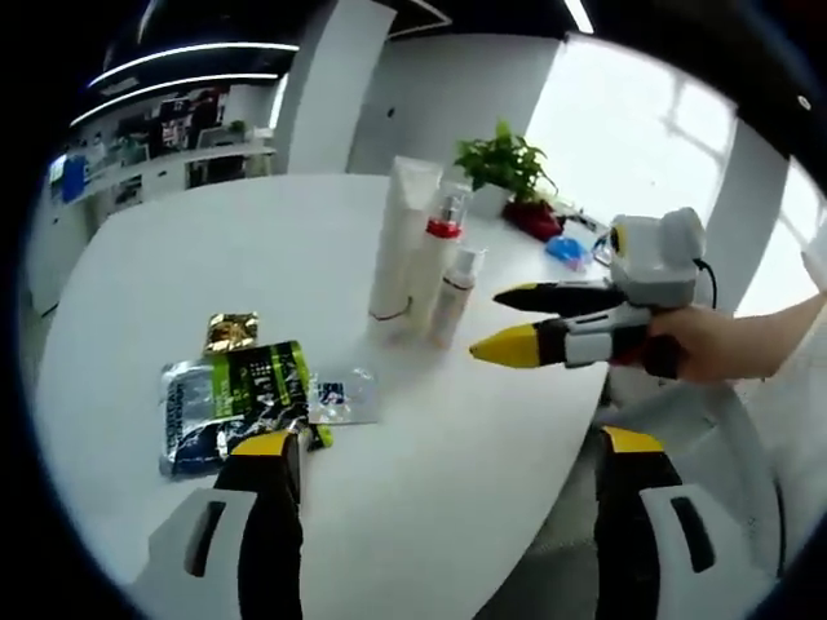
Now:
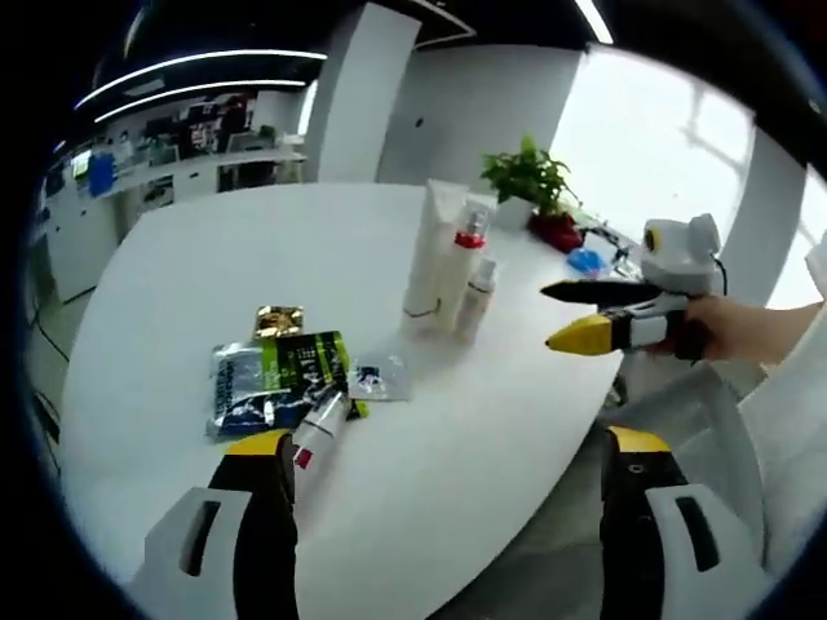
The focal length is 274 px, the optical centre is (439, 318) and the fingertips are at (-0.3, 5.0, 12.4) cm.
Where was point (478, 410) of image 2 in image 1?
[460, 426]
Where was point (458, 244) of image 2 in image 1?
[430, 233]
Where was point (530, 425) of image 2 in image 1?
[519, 439]
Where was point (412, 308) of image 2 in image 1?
[380, 309]
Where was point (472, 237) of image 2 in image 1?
[447, 224]
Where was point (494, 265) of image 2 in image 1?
[473, 257]
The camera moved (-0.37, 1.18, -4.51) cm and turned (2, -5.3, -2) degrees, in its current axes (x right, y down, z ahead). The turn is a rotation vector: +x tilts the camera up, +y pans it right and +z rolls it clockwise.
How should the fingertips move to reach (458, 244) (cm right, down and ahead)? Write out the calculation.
In image 1: (430, 233)
Lens distortion: small
Without the rotation = (430, 233) rotated by (-2, 5.3, 2) degrees = (458, 243)
Shift in y = 243 − 244 = -1 px, too small to triangulate
Estimated depth ≈ 30.4 cm
Right of the camera ≈ 2.1 cm
Down from the camera ≈ -8.4 cm
Offset = (right, down, depth) − fingertips = (2.1, -8.4, 30.4) − (-0.3, 5.0, 12.4) = (2.4, -13.4, 18.0) cm
Would the fingertips close on that exact spot? no
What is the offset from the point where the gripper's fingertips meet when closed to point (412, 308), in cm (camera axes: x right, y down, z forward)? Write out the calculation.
In image 1: (380, 309)
Lens distortion: small
Without the rotation = (380, 309) rotated by (-2, 5.3, 2) degrees = (406, 317)
Shift in y = 317 − 308 = 9 px, too small to triangulate
Estimated depth ≈ 31.7 cm
Right of the camera = (x − centre x) × depth / focal length = (412 − 439) × 31.7 / 274 = -3.1 cm
Down from the camera = (y − centre y) × depth / focal length = (308 − 318) × 31.7 / 274 = -1.2 cm
Offset = (right, down, depth) − fingertips = (-3.1, -1.2, 31.7) − (-0.3, 5.0, 12.4) = (-2.8, -6.2, 19.3) cm
Would the fingertips close on that exact spot? no
